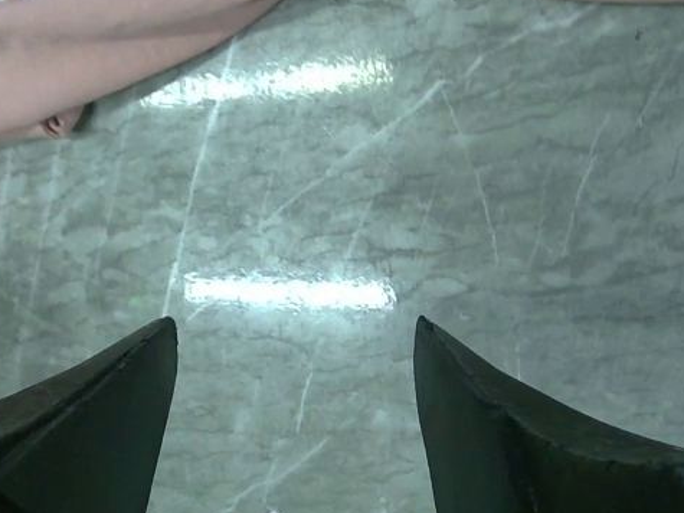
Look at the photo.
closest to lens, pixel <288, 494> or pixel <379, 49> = pixel <379, 49>
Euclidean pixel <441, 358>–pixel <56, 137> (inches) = 8.7
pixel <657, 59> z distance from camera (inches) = 7.3
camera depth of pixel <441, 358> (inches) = 4.6
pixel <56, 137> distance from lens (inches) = 10.1
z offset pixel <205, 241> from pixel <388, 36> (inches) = 1.6
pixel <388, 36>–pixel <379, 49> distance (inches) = 0.2
